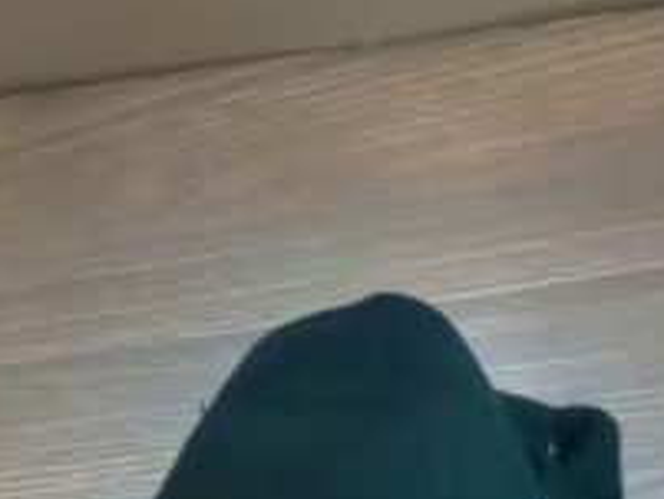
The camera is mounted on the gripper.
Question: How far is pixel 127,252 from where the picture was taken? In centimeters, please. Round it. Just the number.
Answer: 56

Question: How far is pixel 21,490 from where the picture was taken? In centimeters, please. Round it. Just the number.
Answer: 49

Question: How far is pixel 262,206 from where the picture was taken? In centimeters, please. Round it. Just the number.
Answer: 58

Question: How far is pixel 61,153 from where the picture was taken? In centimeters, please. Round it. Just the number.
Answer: 58

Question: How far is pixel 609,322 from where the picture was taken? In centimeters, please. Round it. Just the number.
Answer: 56

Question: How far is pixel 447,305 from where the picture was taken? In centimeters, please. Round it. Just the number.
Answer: 56

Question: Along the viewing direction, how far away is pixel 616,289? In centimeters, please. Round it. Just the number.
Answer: 57

